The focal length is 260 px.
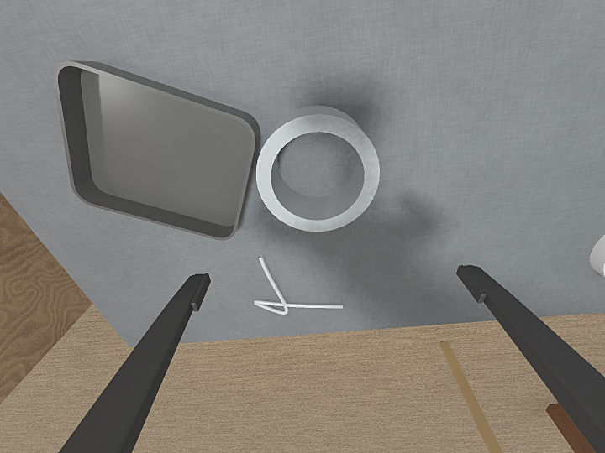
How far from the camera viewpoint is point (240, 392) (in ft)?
7.583

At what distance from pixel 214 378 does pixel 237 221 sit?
7.984ft

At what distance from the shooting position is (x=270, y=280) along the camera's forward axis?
0.331 metres

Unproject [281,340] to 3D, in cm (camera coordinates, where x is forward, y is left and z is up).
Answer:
(190.0, 15.6, -83.0)

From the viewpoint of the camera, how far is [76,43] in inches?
8.20

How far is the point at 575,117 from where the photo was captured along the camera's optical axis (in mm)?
226

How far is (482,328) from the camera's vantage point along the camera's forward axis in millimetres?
1766

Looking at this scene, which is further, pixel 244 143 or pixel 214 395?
pixel 214 395

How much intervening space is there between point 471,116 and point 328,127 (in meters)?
0.137

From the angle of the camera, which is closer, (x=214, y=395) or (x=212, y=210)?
(x=212, y=210)

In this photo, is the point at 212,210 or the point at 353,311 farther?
the point at 353,311

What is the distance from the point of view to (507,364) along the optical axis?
6.478 ft

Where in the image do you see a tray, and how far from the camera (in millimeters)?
(155, 149), 249 millimeters

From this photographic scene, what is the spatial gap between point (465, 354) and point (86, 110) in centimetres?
243.3

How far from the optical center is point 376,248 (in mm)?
306

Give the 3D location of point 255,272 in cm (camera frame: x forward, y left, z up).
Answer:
(33.1, 5.9, -5.8)

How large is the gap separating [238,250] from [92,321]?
7.191ft

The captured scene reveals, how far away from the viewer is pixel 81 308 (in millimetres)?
526
